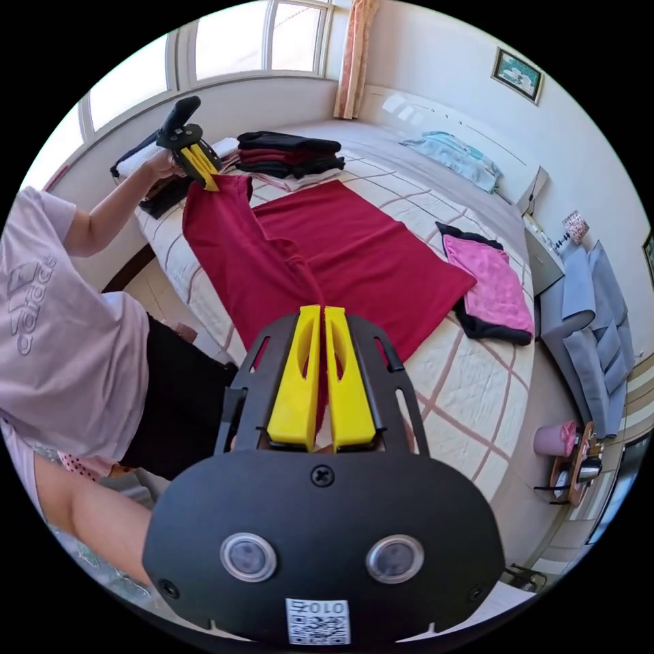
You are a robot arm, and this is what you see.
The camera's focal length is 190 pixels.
From the camera, how far is the point at column 442, row 257 (inches)?
Around 17.7 inches.
Taking the point at column 433, row 452 as the closer one, how much farther is the point at column 340, row 174 (inches)?
13.4 inches more distance.
From the camera's point of view, is the pink garment at column 493, row 283 or the point at column 417, row 373 farther away?
Probably the pink garment at column 493, row 283.
